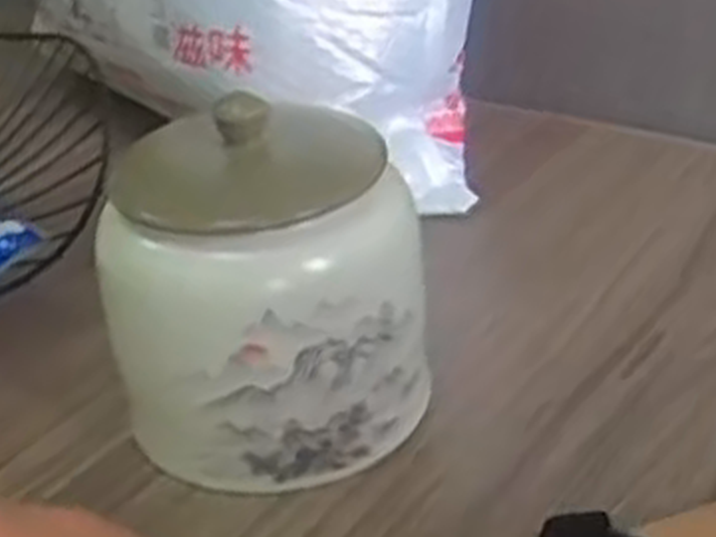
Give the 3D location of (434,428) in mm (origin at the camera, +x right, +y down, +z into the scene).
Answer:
(29, 61, 463)

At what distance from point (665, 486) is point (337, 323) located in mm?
131

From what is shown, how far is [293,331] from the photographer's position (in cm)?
39.7

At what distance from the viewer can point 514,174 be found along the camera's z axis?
2.156 feet

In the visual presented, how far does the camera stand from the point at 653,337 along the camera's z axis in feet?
1.650

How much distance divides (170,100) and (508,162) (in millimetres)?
191

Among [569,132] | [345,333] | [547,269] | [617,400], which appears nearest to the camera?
[345,333]

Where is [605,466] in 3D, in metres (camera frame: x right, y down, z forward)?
(0.089, 0.071, 0.435)

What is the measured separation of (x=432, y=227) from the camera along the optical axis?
0.586 meters

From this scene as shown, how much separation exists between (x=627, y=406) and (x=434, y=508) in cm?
9.4

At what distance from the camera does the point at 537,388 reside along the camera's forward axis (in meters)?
0.484

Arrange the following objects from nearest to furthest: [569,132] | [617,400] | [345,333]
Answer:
1. [345,333]
2. [617,400]
3. [569,132]

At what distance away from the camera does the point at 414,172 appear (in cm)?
61.3

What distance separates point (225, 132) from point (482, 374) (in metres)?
0.156

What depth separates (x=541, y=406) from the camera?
0.472 meters

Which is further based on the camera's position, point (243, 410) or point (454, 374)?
point (454, 374)

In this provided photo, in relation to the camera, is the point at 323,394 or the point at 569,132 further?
the point at 569,132

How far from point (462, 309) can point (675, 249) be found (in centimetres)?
11.8

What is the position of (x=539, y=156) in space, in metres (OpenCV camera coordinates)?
(0.102, -0.063, 0.672)

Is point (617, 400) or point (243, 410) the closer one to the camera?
point (243, 410)

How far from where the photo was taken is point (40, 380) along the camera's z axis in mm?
499

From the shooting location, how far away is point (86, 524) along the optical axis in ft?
0.893

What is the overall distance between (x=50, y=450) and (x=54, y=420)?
1.6 cm
